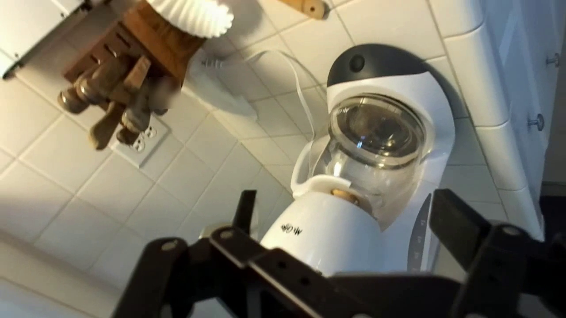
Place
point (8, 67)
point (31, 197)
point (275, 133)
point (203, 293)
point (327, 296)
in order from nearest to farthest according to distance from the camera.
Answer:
point (327, 296) → point (203, 293) → point (8, 67) → point (31, 197) → point (275, 133)

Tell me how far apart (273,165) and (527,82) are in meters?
0.596

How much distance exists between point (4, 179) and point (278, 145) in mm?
536

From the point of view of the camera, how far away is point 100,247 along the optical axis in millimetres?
650

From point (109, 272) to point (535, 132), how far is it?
0.857 meters

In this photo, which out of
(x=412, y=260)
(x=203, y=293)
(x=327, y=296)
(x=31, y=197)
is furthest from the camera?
(x=31, y=197)

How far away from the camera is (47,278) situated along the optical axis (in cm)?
57.2

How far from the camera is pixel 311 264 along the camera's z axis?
0.328 metres

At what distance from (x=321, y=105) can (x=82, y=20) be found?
19.11 inches

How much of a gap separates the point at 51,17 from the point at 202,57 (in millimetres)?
250

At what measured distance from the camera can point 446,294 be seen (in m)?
0.088

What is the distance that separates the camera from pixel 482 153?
519 millimetres

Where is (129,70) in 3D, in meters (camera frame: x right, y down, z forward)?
(-0.229, -0.133, 0.477)

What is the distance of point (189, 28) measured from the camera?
53.9cm

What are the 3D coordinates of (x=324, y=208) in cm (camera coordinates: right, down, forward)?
(4.5, 5.4, 37.5)

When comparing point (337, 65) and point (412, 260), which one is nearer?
point (412, 260)

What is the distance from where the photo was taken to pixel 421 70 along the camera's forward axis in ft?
1.463

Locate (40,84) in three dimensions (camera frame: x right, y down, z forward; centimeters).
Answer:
(-43.6, -13.7, 57.8)

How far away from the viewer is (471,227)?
0.127 meters

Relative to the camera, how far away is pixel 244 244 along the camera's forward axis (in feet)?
0.359

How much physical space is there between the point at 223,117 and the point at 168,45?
30.4 centimetres

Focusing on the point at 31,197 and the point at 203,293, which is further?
the point at 31,197

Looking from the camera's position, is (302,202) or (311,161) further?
(311,161)
